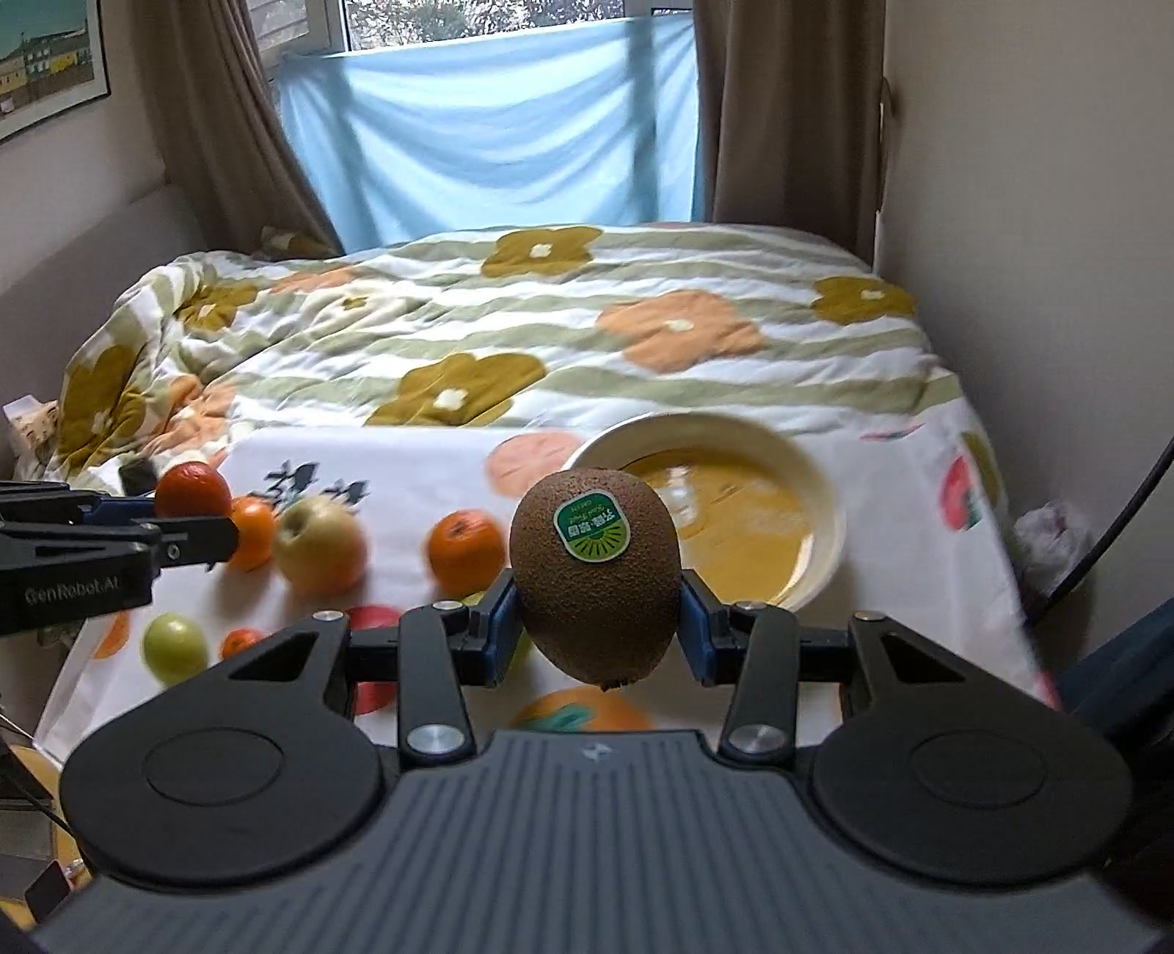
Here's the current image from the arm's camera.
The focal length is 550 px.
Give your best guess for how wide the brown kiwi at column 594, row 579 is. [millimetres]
40 mm
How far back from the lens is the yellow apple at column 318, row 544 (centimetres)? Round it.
33 cm
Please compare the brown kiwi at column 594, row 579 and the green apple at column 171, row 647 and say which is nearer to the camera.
the brown kiwi
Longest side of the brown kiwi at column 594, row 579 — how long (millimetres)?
57 mm
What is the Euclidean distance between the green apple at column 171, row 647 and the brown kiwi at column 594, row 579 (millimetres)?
347 mm
